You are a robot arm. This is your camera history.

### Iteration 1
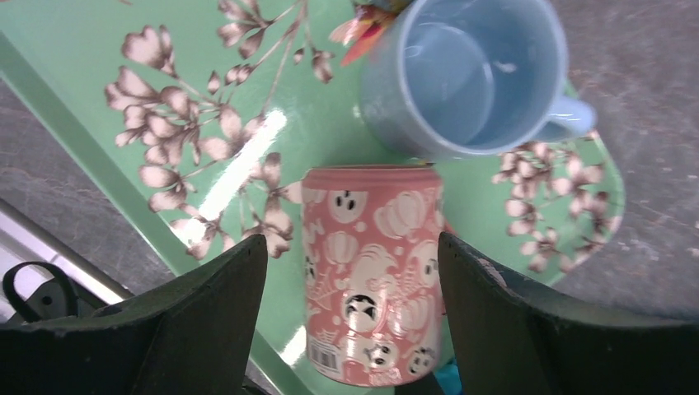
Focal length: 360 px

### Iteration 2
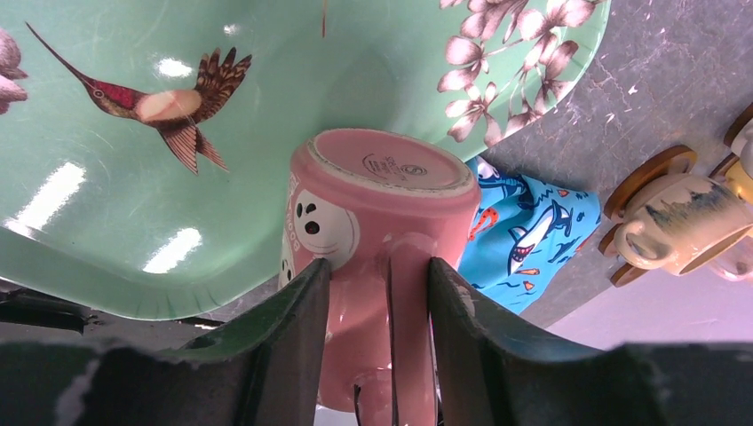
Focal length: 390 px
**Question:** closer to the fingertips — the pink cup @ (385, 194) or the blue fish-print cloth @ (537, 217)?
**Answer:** pink cup

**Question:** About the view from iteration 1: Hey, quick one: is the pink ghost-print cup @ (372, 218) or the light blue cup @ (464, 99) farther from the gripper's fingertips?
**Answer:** light blue cup

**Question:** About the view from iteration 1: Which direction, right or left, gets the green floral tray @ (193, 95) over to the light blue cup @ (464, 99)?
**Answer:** right

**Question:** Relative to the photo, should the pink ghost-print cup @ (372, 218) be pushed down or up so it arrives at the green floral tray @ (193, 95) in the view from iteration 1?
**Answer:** up

